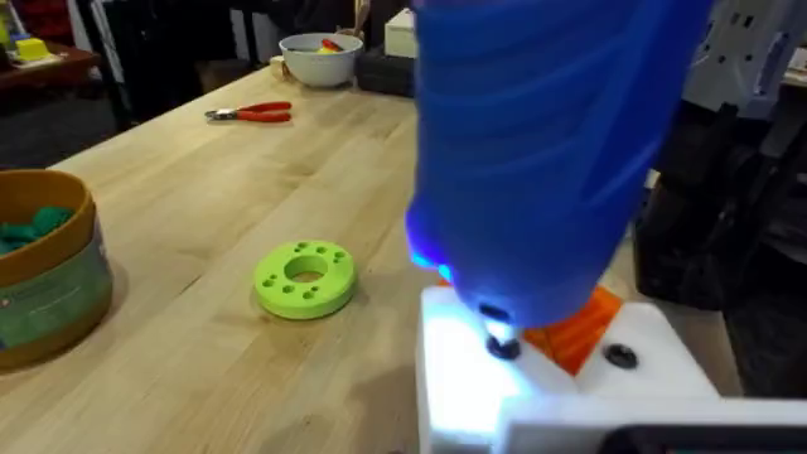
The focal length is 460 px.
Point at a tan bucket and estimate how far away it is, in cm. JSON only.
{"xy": [44, 276], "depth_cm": 30.8}
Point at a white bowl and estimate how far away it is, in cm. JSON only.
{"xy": [322, 56], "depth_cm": 78.3}
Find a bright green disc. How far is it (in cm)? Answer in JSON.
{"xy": [305, 276], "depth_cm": 41.9}
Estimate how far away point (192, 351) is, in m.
0.351
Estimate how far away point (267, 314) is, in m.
0.384
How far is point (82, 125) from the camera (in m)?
2.910
